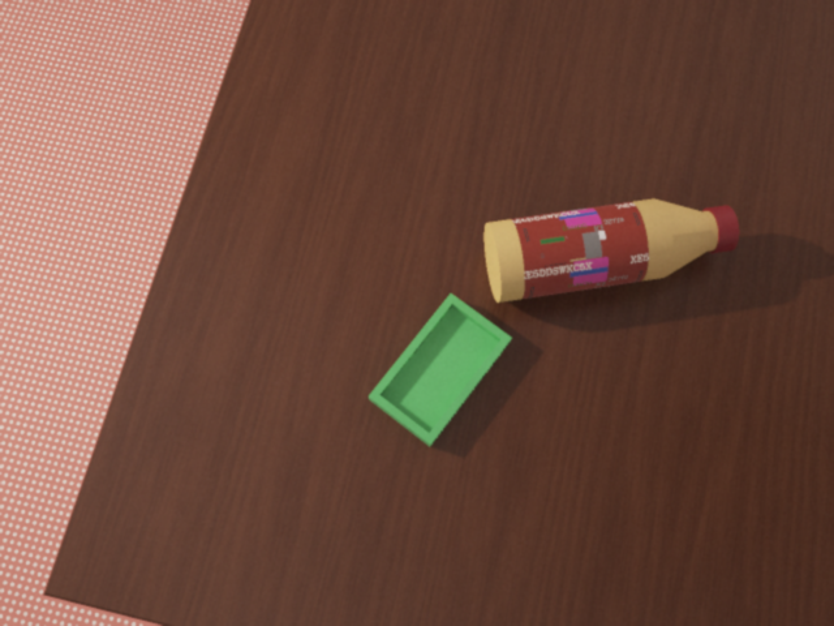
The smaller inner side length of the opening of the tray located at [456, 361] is 39 millimeters.
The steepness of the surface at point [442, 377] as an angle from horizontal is 0°.
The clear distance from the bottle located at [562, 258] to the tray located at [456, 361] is 13 millimeters.
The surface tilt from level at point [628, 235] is 9°.
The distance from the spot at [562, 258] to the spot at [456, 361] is 95 millimeters.
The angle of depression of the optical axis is 74°.
